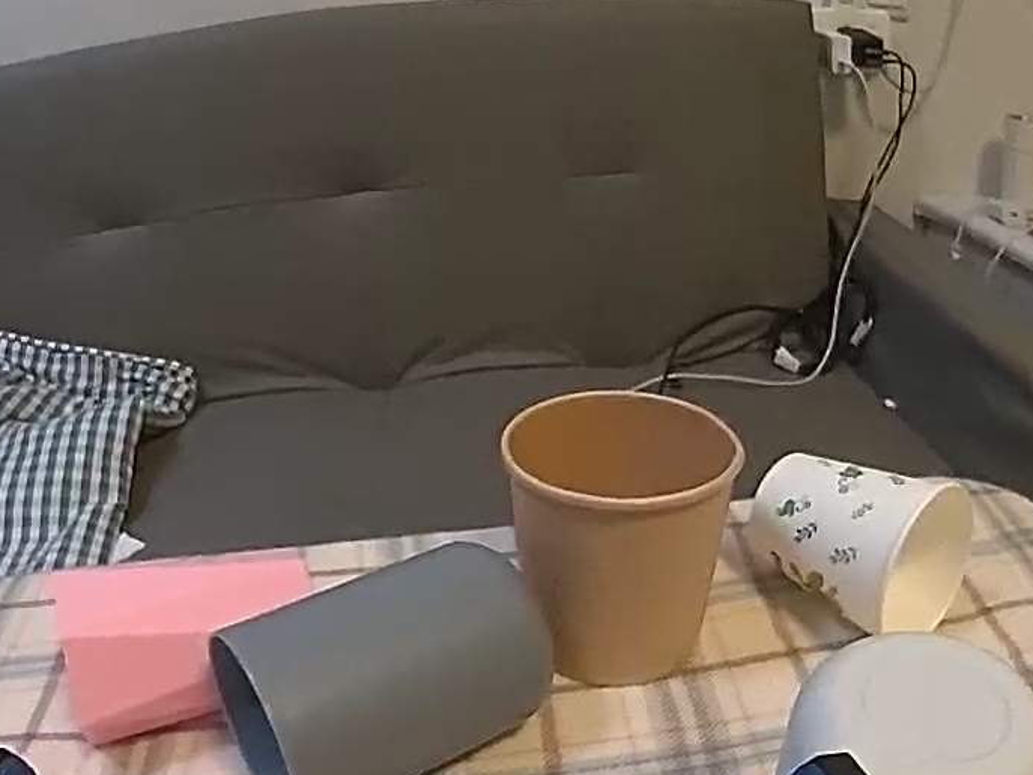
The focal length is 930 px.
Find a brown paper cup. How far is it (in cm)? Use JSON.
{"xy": [588, 503], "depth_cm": 30.4}
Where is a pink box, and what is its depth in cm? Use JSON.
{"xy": [137, 625], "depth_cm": 31.5}
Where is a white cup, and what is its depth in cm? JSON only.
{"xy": [880, 544], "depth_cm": 32.0}
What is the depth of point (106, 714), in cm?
31.3
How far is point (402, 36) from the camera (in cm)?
98.4
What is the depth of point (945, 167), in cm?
116.7
